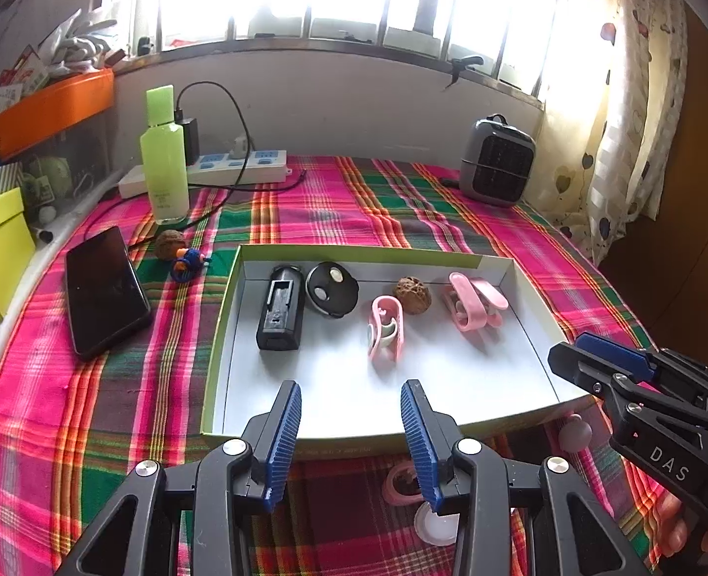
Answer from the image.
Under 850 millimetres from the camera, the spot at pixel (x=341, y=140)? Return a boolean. true
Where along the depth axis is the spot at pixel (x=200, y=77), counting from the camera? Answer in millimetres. 403 millimetres
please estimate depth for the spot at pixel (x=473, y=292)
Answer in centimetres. 22.6 centimetres
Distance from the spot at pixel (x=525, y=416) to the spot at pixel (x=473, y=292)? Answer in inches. 4.3 inches
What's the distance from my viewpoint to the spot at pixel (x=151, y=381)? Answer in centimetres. 15.8 centimetres
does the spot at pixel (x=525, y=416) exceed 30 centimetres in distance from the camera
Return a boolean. false
